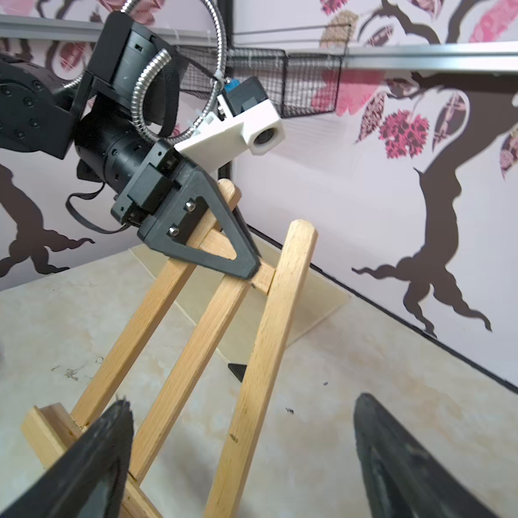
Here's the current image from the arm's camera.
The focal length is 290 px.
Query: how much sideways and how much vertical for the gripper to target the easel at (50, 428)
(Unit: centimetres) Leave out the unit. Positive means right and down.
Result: (-15.0, 12.8)
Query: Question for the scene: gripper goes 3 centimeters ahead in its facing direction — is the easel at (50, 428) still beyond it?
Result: yes
